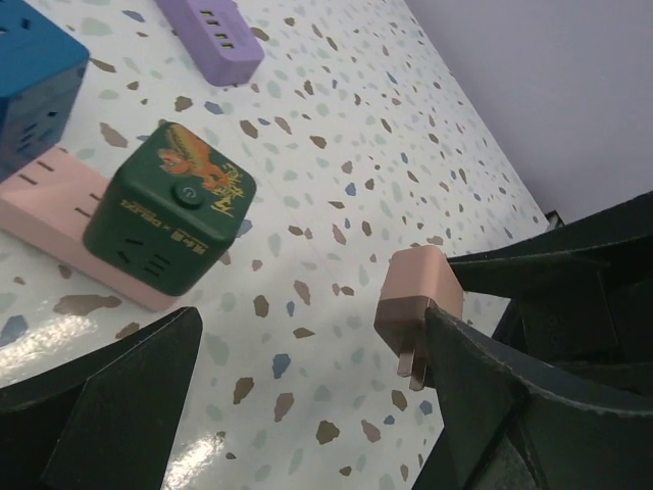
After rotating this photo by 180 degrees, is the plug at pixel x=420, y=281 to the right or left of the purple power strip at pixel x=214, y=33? left
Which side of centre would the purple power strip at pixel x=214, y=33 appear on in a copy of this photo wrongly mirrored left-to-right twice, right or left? left
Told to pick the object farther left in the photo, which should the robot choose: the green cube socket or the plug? the green cube socket
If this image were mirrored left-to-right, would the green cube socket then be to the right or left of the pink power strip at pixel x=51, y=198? left
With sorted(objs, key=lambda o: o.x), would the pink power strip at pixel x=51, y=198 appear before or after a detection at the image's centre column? before
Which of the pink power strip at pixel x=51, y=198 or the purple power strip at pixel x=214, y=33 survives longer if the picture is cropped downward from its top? the pink power strip
